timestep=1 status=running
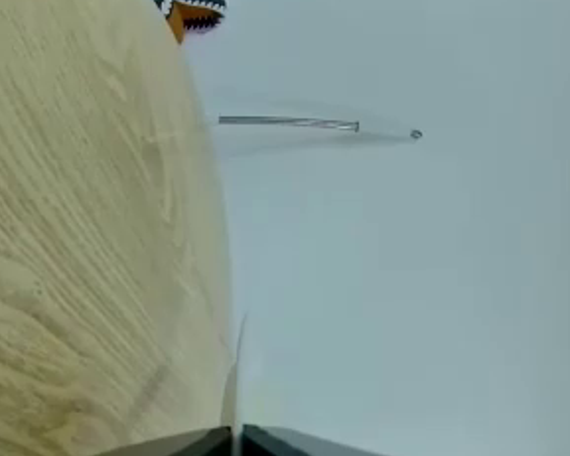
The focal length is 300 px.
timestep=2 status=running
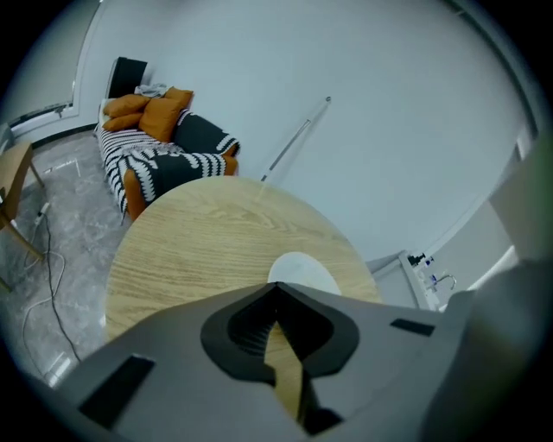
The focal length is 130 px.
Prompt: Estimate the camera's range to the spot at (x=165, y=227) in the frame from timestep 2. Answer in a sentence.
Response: The distance between the camera and the spot at (x=165, y=227) in the frame from timestep 2 comes out to 13.4 cm.

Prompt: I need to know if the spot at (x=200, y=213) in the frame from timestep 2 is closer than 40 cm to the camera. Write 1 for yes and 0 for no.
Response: 1

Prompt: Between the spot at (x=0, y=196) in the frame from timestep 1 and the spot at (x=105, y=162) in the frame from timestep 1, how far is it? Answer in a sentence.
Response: The segment joining the spot at (x=105, y=162) in the frame from timestep 1 and the spot at (x=0, y=196) in the frame from timestep 1 has a length of 7.1 cm.

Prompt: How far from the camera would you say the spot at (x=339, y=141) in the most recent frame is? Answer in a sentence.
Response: The distance between the lens and the spot at (x=339, y=141) in the most recent frame is 57.2 cm.

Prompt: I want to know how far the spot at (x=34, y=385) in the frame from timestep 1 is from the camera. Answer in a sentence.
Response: Looking through the camera, the spot at (x=34, y=385) in the frame from timestep 1 is about 7.2 cm away.

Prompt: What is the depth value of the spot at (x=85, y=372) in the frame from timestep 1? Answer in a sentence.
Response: Seen from the camera, the spot at (x=85, y=372) in the frame from timestep 1 lies at a depth of 10.4 cm.

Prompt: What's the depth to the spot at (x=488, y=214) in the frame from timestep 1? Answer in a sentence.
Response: The camera is separated from the spot at (x=488, y=214) in the frame from timestep 1 by 76.3 cm.

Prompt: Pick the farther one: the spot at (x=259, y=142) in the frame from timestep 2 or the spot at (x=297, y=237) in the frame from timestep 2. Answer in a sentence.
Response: Of the spot at (x=259, y=142) in the frame from timestep 2 and the spot at (x=297, y=237) in the frame from timestep 2, the camera is farther from the spot at (x=259, y=142) in the frame from timestep 2.

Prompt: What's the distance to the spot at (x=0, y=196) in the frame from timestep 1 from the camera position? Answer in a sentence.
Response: The spot at (x=0, y=196) in the frame from timestep 1 is at a depth of 7.1 cm.

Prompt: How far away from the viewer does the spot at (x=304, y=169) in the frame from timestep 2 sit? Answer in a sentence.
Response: The spot at (x=304, y=169) in the frame from timestep 2 is at a depth of 70.5 cm.

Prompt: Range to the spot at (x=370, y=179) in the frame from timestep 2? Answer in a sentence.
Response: The camera is separated from the spot at (x=370, y=179) in the frame from timestep 2 by 59.2 cm.

